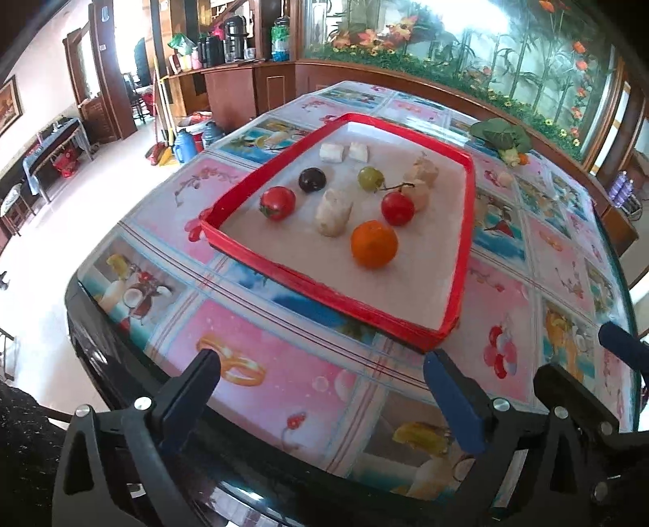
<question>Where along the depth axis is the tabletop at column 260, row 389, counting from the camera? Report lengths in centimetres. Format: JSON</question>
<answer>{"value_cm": 13.9}</answer>
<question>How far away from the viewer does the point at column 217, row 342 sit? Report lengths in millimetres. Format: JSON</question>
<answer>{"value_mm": 154}</answer>
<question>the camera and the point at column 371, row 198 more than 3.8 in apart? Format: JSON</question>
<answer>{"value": true}</answer>
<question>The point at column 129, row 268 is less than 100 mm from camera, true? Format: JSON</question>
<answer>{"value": false}</answer>
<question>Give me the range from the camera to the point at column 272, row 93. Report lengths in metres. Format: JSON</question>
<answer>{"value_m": 1.151}</answer>
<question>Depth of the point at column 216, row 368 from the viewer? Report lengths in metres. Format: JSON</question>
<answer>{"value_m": 0.099}</answer>
